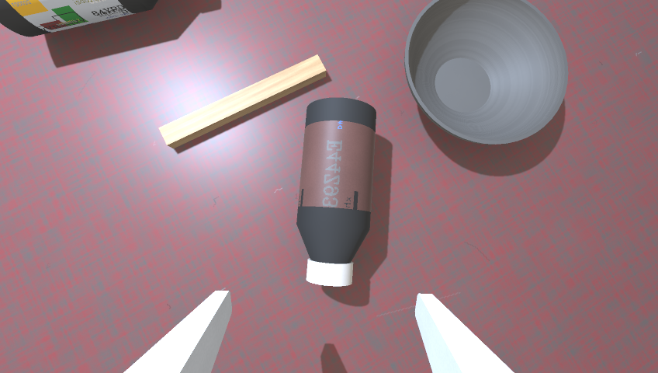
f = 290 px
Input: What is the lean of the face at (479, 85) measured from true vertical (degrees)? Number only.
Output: 90
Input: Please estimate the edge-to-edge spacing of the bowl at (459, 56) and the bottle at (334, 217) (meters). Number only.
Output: 0.03
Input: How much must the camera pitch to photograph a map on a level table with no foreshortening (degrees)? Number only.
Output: 8
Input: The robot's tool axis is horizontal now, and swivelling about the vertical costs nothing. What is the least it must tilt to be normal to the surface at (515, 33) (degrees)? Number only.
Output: 44
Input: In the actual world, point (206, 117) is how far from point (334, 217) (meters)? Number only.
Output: 0.12
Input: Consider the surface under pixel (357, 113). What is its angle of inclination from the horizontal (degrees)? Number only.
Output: 20
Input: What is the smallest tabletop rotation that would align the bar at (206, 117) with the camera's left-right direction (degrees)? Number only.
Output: 28
